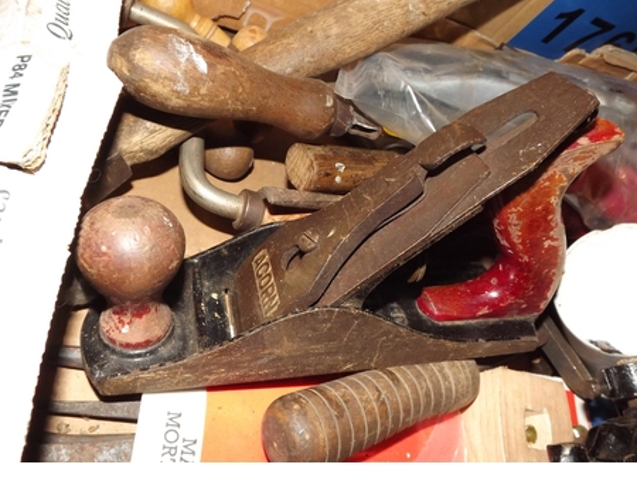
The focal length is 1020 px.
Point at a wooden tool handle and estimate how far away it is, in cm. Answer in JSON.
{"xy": [215, 82], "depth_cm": 49.4}
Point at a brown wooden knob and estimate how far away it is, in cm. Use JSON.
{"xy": [130, 266], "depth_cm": 45.9}
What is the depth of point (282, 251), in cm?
52.4
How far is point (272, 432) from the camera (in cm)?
48.3
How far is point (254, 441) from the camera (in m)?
0.53
